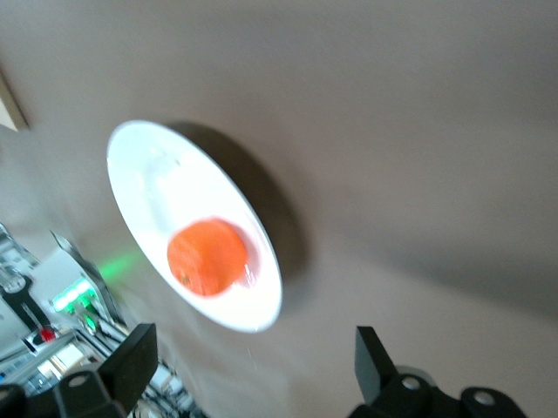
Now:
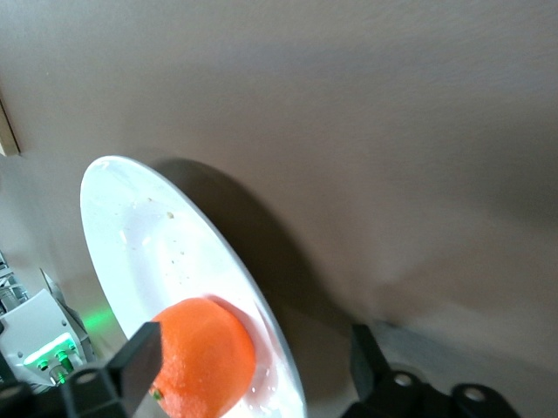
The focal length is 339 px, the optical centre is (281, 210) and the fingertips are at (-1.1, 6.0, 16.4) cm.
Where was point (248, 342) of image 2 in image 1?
[241, 244]
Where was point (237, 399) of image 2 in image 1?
[235, 277]
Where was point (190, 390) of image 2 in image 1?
[206, 272]
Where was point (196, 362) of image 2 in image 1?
[209, 255]
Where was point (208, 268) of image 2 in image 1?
[208, 195]
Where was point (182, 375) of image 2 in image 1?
[201, 264]
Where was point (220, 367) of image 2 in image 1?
[224, 258]
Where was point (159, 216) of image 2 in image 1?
[169, 164]
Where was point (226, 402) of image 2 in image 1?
[228, 279]
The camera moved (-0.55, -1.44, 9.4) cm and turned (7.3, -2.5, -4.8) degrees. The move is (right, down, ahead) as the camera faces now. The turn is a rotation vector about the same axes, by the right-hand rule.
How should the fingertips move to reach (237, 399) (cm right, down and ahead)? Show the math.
In image 1: (235, 277)
Lens distortion: small
Corrected for the turn = (235, 277) rotated by (-7.3, 2.5, 4.8) degrees = (241, 319)
Shift in y = 319 - 399 = -80 px
Pixels from centre = 319 - 210 = 109 px
Depth = (focal length · move down - pixels from centre · move ahead) / shift = (339 · (-1.44) - 109 · 9.4) / (-80) = (-488.16 - 1024.6) / (-80) = -1512.76 / (-80) = 18.9 cm
Right of the camera ≈ -2.5 cm
Down from the camera ≈ 10.7 cm
From the fingertips = (right, down, depth) - fingertips = (-2.5, 10.7, 18.9) - (-1.1, 6.0, 16.4) = (-1.4, 4.7, 2.5) cm
Is that point where the fingertips would close? no
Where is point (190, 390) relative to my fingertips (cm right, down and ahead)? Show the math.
In image 1: (206, 272)
Lens distortion: small
Corrected for the turn = (206, 272) rotated by (-7.3, 2.5, 4.8) degrees = (212, 311)
Shift in y = 311 - 390 = -79 px
Pixels from centre = 311 - 210 = 101 px
Depth = (focal length · move down - pixels from centre · move ahead) / shift = (339 · (-1.44) - 101 · 9.4) / (-79) = (-488.16 - 949.4) / (-79) = -1437.56 / (-79) = 18.2 cm
Right of the camera = (x - centre x) · depth / focal length = (190 - 281) · 18.2 / 339 = -4.9 cm
Down from the camera = (y - centre y) · depth / focal length = (390 - 210) · 18.2 / 339 = 9.7 cm
From the fingertips = (right, down, depth) - fingertips = (-4.9, 9.7, 18.2) - (-1.1, 6.0, 16.4) = (-3.8, 3.7, 1.8) cm
Is that point where the fingertips would close? no
